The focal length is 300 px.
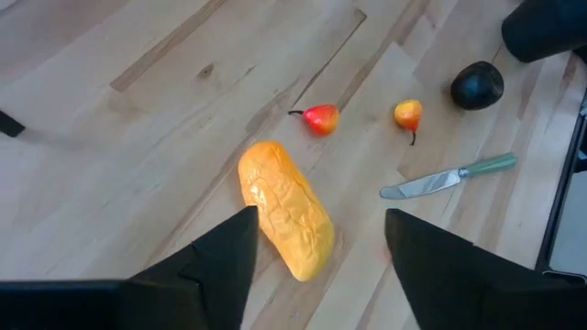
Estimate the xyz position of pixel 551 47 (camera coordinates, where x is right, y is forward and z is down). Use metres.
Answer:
(0.360, 0.414, -0.170)

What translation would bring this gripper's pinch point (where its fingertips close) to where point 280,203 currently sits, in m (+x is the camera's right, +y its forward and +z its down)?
(-0.022, 0.116, 0.008)

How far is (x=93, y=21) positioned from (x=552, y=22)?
53.9 centimetres

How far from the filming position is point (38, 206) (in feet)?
0.701

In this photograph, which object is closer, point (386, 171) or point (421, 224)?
point (421, 224)

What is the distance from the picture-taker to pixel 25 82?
0.227 metres

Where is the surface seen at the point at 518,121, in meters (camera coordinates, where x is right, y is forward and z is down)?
(0.318, 0.421, -0.066)

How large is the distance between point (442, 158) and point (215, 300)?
1.150ft

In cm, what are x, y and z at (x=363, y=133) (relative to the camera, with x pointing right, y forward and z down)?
(7.4, 32.5, -3.7)

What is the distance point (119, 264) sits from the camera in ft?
0.733

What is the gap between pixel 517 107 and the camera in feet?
1.398

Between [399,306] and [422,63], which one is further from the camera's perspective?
[422,63]

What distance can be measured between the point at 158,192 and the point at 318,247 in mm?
138

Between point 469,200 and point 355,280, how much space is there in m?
0.182

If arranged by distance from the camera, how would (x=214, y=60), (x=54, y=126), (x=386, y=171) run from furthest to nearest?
(x=386, y=171) > (x=214, y=60) > (x=54, y=126)

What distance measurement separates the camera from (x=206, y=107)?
271mm

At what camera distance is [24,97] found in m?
0.224

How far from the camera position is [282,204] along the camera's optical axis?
8.89 inches

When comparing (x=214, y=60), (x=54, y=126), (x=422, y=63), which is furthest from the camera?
(x=422, y=63)

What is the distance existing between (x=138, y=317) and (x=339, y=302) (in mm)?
267

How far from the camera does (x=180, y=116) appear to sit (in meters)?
0.261

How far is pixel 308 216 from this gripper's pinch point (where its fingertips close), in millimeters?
124

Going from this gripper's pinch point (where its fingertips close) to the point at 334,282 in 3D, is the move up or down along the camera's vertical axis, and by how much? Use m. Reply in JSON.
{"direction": "down", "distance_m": 0.089}

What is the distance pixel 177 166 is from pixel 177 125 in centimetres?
3.7

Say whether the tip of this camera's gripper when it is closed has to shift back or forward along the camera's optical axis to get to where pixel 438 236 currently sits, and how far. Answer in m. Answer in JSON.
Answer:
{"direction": "back", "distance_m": 0.029}

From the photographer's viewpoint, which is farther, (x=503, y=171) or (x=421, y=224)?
(x=503, y=171)

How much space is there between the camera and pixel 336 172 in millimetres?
303
